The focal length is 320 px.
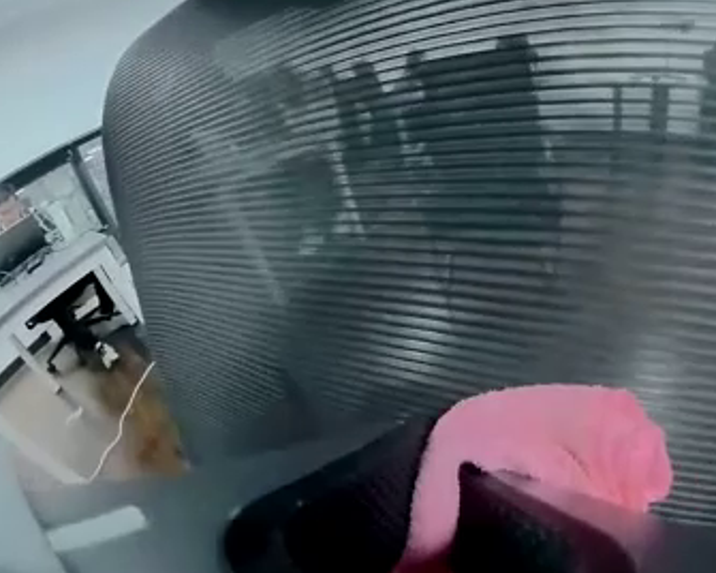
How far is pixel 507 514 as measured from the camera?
0.232ft

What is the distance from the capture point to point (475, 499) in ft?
0.28

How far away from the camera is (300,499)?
2.61 inches

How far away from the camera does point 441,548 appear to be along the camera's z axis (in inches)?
3.47

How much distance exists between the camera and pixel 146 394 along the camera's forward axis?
1510 millimetres
